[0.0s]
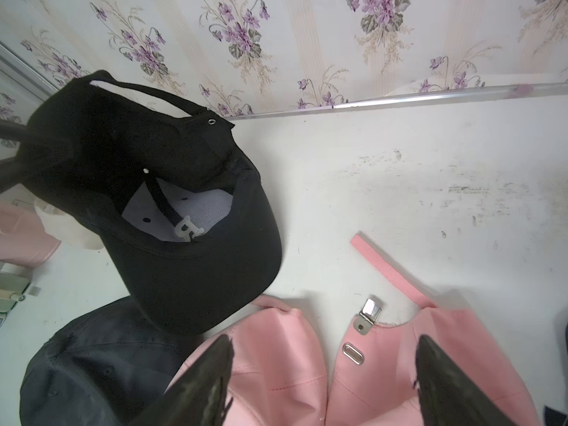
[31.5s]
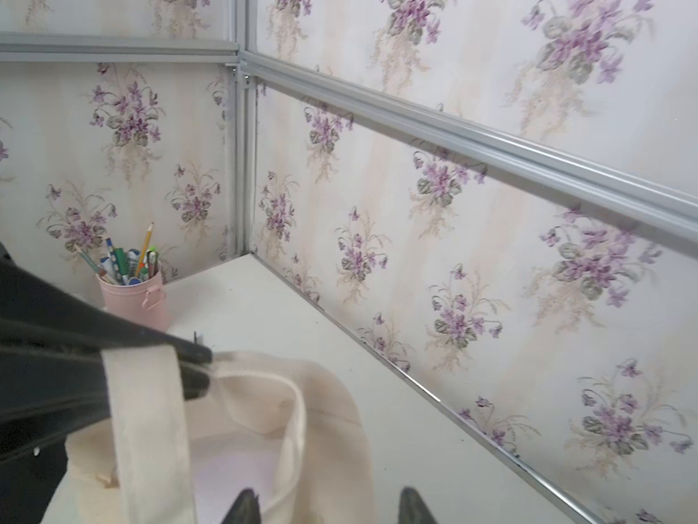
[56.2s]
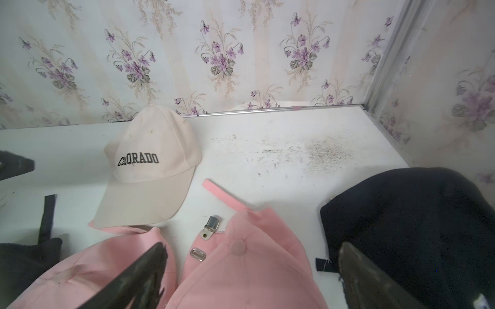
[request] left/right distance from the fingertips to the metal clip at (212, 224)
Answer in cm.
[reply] Looks like 6.2 centimetres left.
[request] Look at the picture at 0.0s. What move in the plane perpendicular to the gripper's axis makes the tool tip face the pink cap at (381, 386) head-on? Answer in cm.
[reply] Translate 6.0 centimetres right and 15.8 centimetres down.
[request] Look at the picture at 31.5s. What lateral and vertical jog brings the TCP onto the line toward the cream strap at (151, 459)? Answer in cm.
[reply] 4.5 centimetres left and 0.7 centimetres up in the gripper's own frame.
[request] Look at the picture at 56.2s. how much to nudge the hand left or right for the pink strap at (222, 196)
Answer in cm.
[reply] 5.1 centimetres left to line up with the pink strap at (222, 196).
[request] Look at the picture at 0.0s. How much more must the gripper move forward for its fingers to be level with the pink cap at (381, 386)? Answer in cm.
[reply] Looks like 7.5 centimetres.
